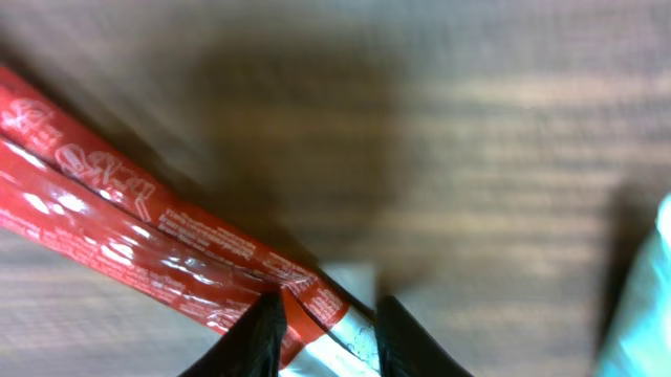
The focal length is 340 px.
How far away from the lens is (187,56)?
7.7 centimetres

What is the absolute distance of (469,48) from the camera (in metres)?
0.08

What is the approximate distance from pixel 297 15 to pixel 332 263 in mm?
64

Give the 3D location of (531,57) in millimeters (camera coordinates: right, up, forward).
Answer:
(47, 31, 80)

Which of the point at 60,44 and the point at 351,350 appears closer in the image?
the point at 60,44

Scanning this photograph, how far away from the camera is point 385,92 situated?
0.08 metres

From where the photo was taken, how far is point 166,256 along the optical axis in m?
0.09

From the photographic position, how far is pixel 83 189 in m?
0.08

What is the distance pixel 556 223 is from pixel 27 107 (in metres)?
0.14

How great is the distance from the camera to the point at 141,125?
3.20 inches

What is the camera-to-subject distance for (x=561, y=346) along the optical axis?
10.9 cm

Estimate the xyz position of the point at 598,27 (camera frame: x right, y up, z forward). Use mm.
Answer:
(62, 37, 79)

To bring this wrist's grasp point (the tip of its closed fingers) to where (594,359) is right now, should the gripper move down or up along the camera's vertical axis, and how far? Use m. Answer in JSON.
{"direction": "down", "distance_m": 0.022}

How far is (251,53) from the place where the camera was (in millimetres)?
77

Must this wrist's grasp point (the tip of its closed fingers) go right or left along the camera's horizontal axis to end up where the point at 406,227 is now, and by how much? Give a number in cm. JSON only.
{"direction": "right", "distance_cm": 2.0}

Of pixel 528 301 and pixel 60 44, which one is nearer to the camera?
pixel 60 44

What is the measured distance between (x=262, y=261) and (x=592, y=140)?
0.301ft

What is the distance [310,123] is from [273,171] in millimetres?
16

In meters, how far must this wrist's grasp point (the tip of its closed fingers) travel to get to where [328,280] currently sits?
0.009

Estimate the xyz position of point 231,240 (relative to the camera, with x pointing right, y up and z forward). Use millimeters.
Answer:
(-26, -14, 87)

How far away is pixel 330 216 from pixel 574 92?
6.8 cm

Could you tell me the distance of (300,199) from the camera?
3.51 inches

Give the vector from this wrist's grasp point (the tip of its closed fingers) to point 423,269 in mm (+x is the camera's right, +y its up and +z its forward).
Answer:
(26, 11, 3)
